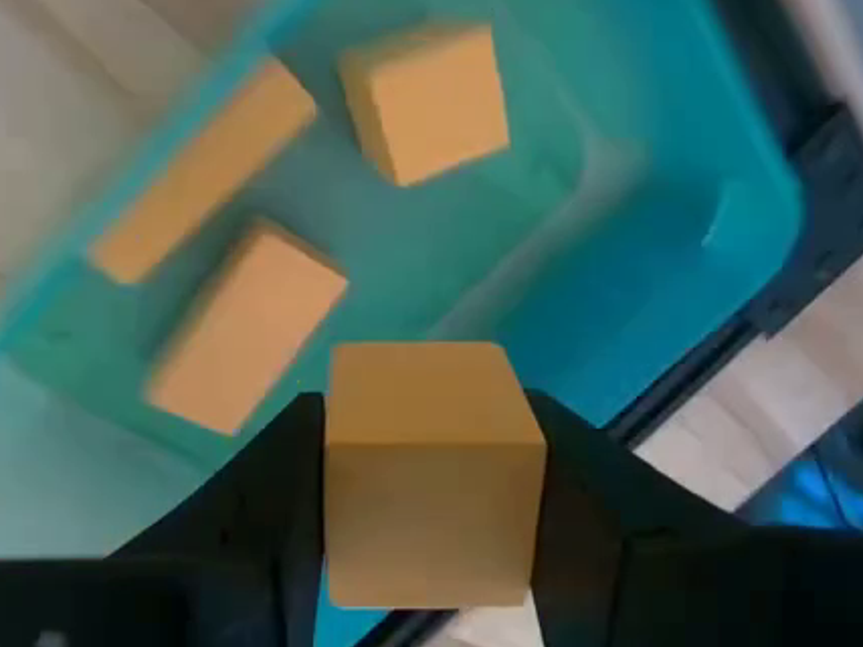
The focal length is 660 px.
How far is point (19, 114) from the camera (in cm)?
16.9
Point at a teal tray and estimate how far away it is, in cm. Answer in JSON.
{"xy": [587, 245], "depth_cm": 23.7}
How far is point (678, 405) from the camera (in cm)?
29.2
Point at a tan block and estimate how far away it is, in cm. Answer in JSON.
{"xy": [273, 294], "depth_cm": 18.6}
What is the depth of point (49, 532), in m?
0.232
